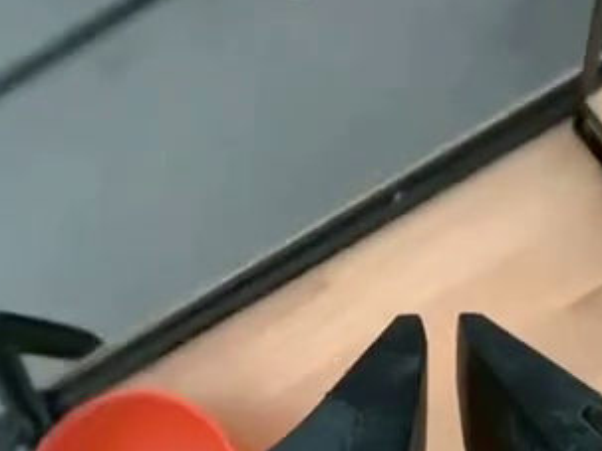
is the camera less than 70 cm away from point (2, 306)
no
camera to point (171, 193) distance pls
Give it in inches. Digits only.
58.5
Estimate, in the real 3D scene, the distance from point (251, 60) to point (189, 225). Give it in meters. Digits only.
0.415
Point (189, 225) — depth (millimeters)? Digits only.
1450
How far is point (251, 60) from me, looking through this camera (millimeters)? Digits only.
1536
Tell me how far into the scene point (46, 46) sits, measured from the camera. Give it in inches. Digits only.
67.4
